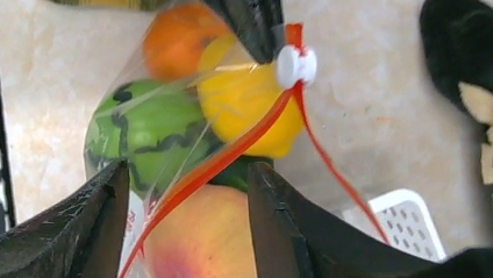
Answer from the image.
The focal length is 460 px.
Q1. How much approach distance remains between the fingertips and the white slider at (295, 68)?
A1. About 31 mm

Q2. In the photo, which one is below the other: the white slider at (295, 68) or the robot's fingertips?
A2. The robot's fingertips

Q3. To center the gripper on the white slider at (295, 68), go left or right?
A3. Right

